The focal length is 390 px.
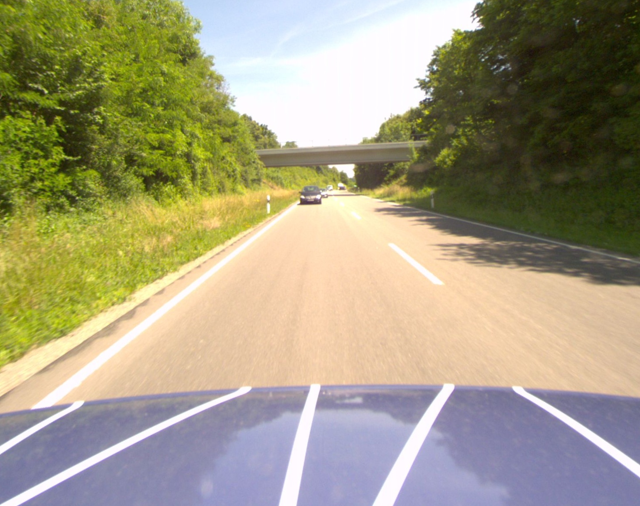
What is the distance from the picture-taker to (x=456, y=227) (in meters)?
14.4

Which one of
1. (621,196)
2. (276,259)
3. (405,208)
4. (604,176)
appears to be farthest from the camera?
(405,208)

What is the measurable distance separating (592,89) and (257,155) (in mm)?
41380

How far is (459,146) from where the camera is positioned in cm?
3289

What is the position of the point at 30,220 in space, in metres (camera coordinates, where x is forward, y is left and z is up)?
(9.37, 6.96, 0.81)

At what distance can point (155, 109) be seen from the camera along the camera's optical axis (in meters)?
17.6

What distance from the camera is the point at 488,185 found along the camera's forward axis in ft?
83.7

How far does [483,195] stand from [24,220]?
76.3 feet

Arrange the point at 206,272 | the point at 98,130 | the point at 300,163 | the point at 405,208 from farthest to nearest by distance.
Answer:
the point at 300,163, the point at 405,208, the point at 98,130, the point at 206,272

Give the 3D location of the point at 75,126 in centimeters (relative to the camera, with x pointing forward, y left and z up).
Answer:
(1284, 836, 430)

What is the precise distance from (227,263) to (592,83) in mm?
15622

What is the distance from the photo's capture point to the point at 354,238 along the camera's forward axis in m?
12.3

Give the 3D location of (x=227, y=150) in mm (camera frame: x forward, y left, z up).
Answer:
(30515, 7395, 8167)

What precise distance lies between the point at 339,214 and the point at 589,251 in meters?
13.4

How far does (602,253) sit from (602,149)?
1253 cm

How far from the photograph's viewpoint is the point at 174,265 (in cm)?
832

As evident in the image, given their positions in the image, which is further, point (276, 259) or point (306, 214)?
point (306, 214)

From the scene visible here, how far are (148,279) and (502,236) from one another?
9.65 m

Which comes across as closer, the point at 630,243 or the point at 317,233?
the point at 630,243

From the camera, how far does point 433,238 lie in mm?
11840

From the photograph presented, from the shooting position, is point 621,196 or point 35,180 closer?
point 35,180

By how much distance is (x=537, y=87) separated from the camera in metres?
16.6

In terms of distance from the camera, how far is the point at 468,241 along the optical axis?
1113 centimetres
